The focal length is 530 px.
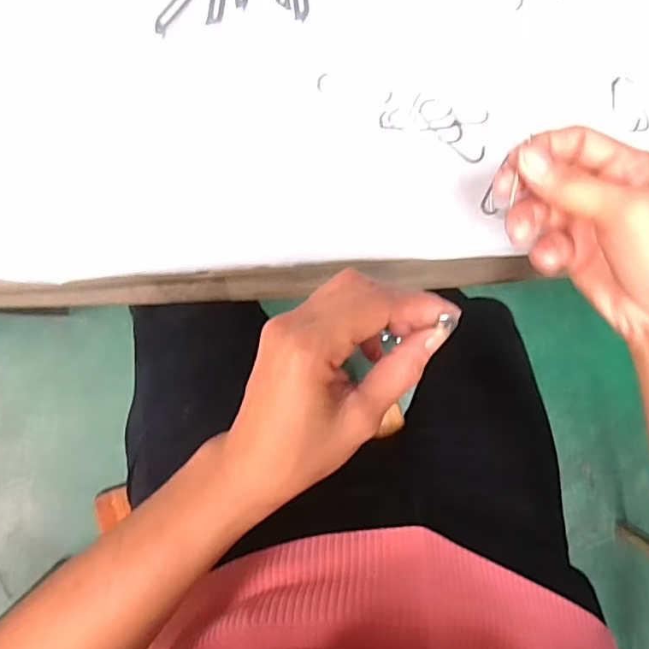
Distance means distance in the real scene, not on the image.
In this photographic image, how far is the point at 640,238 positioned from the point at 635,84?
188mm

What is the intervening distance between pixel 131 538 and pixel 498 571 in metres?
0.210

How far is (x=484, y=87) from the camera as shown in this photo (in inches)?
13.30

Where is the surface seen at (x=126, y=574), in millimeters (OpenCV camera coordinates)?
(-90, 113, 248)

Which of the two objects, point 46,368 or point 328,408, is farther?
point 46,368

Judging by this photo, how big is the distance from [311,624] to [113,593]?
0.103 m

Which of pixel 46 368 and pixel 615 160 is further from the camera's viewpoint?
pixel 46 368

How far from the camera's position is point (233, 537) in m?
0.251

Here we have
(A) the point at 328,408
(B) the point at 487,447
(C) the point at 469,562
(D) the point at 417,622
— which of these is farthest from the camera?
(B) the point at 487,447

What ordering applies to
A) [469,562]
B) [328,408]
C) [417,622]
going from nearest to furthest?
1. [328,408]
2. [417,622]
3. [469,562]

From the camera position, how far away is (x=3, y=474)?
3.508 ft

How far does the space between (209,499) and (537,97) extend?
12.32 inches

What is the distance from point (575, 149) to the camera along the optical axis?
0.816 feet

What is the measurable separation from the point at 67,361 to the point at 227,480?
93.3 cm

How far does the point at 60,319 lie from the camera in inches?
40.92

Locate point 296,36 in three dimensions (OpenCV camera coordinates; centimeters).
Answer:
(-1.8, -18.3, 33.2)

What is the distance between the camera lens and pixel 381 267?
0.373m

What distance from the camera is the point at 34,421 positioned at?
106.3 cm

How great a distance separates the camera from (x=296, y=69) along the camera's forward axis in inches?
13.14

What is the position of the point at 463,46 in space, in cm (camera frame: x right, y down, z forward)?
(9.0, -18.1, 33.7)

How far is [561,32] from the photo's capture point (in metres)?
0.341

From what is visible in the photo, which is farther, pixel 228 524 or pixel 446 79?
pixel 446 79

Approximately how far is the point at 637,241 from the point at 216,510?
0.218 meters
